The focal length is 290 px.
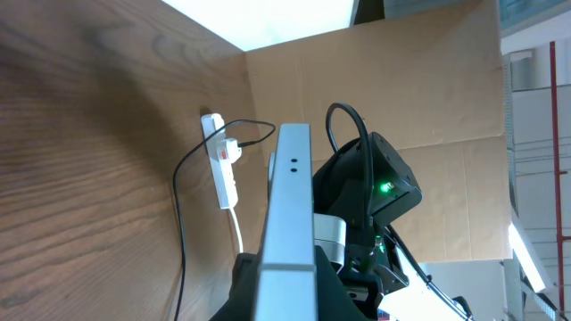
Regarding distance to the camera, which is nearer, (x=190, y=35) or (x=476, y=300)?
(x=190, y=35)

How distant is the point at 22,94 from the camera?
0.26m

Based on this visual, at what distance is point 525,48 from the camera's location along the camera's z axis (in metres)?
2.61

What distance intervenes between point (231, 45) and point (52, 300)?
0.78m

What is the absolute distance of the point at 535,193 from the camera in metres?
2.85

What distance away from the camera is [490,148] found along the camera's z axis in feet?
2.93

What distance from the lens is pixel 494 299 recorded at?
3.44m

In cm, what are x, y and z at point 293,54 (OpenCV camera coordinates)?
(1.9, -35.4, 96.4)

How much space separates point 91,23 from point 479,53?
0.96 m

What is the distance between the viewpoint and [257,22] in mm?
734

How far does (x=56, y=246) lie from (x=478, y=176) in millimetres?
1048

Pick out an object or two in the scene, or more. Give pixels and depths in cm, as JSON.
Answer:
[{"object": "cardboard wall", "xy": [401, 80], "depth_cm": 90.4}]

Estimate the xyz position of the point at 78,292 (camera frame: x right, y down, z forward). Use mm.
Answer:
(-207, 130, 282)

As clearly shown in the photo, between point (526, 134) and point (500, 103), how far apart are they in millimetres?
2539

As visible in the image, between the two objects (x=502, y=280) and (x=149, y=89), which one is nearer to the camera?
(x=149, y=89)

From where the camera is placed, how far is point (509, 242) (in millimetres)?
939

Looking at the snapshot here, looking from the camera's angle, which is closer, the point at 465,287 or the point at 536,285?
the point at 536,285

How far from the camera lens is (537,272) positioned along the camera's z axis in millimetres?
2658
